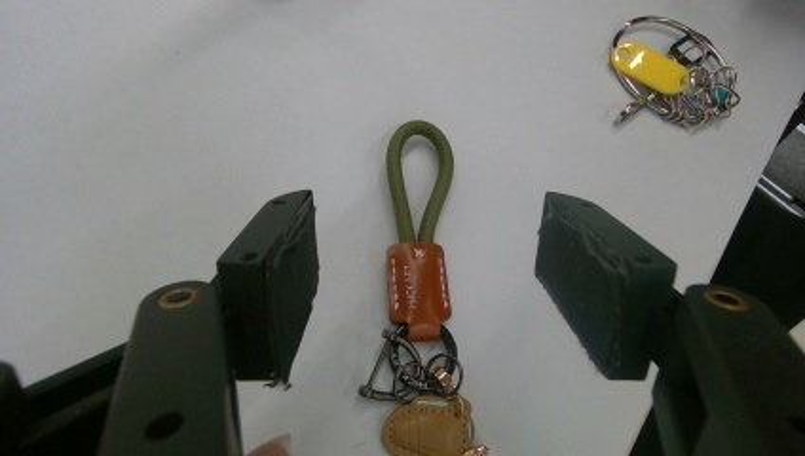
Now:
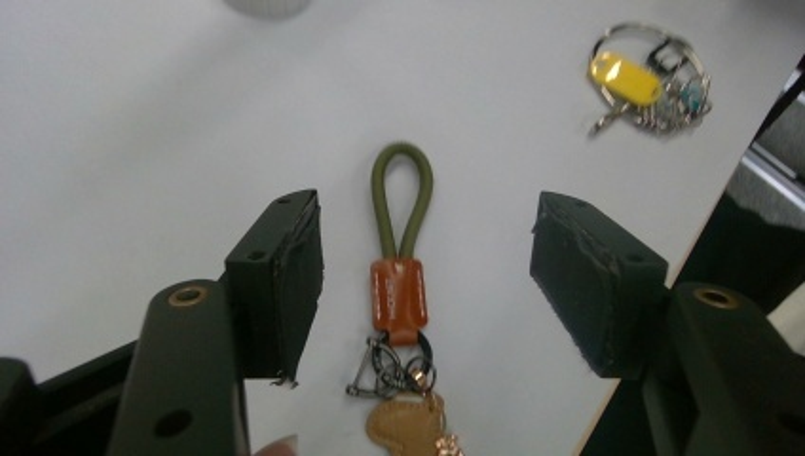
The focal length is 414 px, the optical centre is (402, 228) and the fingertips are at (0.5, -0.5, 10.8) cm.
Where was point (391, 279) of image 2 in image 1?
[410, 265]
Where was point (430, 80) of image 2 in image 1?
[447, 63]
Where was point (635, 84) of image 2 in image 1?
[659, 74]
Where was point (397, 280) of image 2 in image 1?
[417, 266]
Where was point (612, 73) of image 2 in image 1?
[635, 62]
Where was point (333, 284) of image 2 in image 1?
[343, 271]
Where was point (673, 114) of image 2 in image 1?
[700, 106]
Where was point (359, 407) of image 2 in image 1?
[374, 412]
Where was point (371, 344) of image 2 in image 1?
[387, 339]
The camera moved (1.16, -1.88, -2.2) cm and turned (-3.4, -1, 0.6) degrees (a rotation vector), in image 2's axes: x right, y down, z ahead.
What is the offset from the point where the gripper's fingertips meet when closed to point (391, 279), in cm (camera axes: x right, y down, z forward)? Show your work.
Same point in image 1: (410, 265)
Lens distortion: small
With the camera's turn undone = (410, 265) rotated by (3.4, 1, -0.6) degrees = (417, 240)
Shift in y = 240 - 279 = -39 px
Pixels from centre = 240 - 228 = 12 px
Depth = (focal length * move down - pixels from centre * move ahead) / shift = (414 * (-1.88) - 12 * (-2.2)) / (-39) = (-778.32 - (-26.4)) / (-39) = -751.92 / (-39) = 19.3 cm
Right of the camera = (x - centre x) * depth / focal length = (391 - 402) * 19.3 / 414 = -0.5 cm
Down from the camera = (y - centre y) * depth / focal length = (279 - 228) * 19.3 / 414 = 2.4 cm
Offset = (right, down, depth) - fingertips = (-0.5, 2.4, 19.3) - (0.5, -0.5, 10.8) = (-1.0, 2.9, 8.5) cm
Between the fingers? no
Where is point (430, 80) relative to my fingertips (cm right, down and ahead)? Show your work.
Same point in image 1: (447, 63)
Lens distortion: small
With the camera's turn undone = (447, 63) rotated by (3.4, 1, -0.6) degrees = (454, 33)
Shift in y = 33 - 80 = -47 px
Pixels from centre = 33 - 228 = -195 px
Depth = (focal length * move down - pixels from centre * move ahead) / shift = (414 * (-1.88) - (-195) * (-2.2)) / (-47) = (-778.32 - 429) / (-47) = -1207.32 / (-47) = 25.7 cm
Right of the camera = (x - centre x) * depth / focal length = (430 - 402) * 25.7 / 414 = 1.7 cm
Down from the camera = (y - centre y) * depth / focal length = (80 - 228) * 25.7 / 414 = -9.2 cm
Offset = (right, down, depth) - fingertips = (1.7, -9.2, 25.7) - (0.5, -0.5, 10.8) = (1.2, -8.7, 14.9) cm
Between the fingers? no
